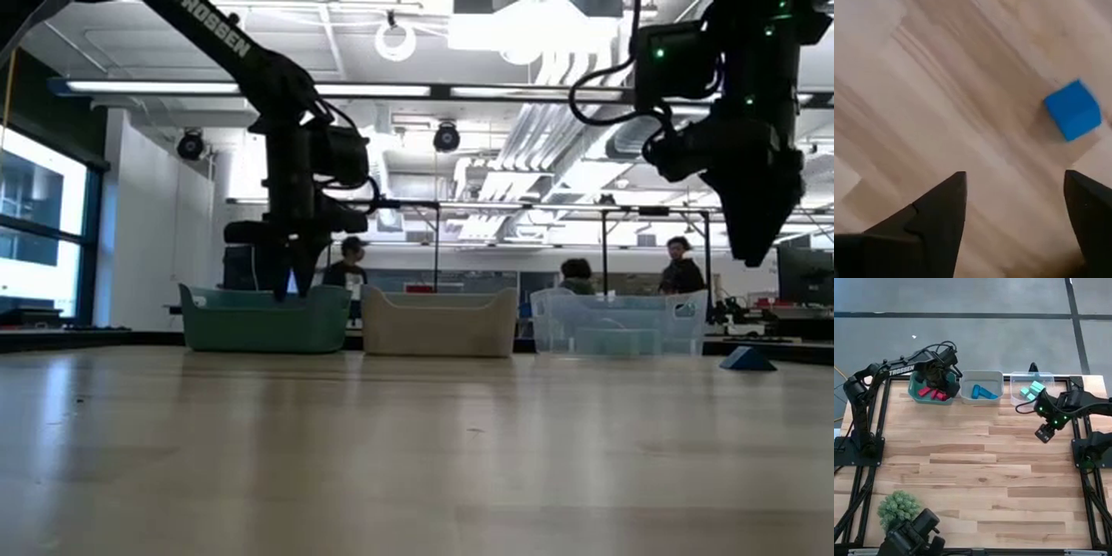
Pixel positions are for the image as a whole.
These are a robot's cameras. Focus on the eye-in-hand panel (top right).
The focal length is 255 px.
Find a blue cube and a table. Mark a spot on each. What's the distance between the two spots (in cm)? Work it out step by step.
Blue cube: pixel (1073, 111), depth ≈ 18.4 cm
Table: pixel (856, 113), depth ≈ 20.4 cm
Difference across the image ≈ 16.8 cm
Depth difference = 20.4 − 18.4 = 2.0 cm
Distance = √(difference across the image² + depth difference²) = √(16.8² + 2.0²) = 16.9 cm
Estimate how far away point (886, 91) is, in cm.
19.9
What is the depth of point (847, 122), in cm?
20.5
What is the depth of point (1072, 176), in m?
0.10
